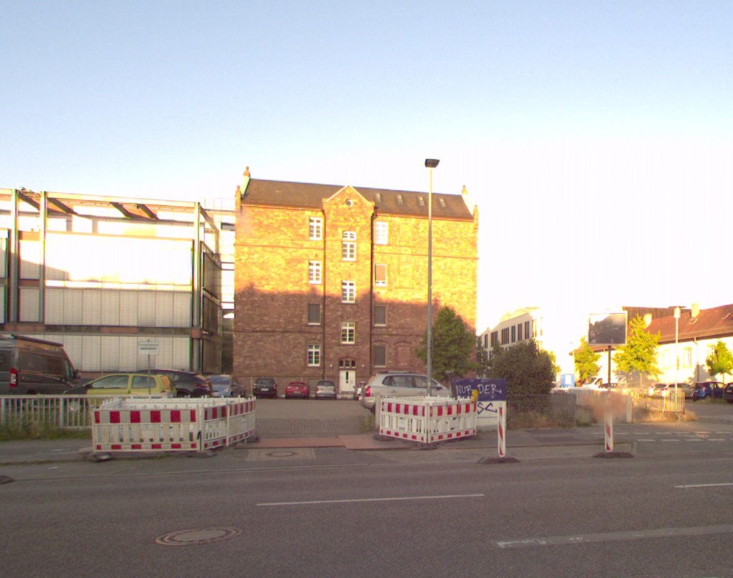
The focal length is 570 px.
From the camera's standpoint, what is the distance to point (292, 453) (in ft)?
40.4

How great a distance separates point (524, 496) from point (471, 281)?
4962cm

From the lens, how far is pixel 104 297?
175ft

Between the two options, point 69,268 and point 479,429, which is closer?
point 479,429

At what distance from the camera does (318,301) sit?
2154 inches

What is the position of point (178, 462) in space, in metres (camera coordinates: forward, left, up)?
(11.72, 3.62, -3.41)

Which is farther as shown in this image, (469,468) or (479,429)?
(479,429)

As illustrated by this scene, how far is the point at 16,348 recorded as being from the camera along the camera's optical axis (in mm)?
20697

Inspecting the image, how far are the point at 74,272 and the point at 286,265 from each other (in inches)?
666

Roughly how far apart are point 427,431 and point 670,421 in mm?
10287

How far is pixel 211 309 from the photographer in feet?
191

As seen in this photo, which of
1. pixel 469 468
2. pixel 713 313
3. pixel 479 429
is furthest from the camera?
pixel 713 313

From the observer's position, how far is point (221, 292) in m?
59.0

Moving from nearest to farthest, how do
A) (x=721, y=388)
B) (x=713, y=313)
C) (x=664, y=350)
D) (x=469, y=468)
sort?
(x=469, y=468) → (x=721, y=388) → (x=713, y=313) → (x=664, y=350)

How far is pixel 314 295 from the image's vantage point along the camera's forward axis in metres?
54.6

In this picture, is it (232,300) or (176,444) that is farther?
(232,300)

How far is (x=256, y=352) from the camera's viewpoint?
176 feet

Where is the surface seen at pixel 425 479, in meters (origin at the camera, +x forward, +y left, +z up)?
(8.70, -0.93, -2.96)

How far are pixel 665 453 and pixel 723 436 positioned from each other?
14.5 ft

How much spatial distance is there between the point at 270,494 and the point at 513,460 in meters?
5.27

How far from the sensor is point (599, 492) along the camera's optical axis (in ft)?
23.0

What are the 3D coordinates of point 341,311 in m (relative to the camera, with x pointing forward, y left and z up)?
(53.99, 1.99, -2.13)

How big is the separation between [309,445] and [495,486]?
6.58 m
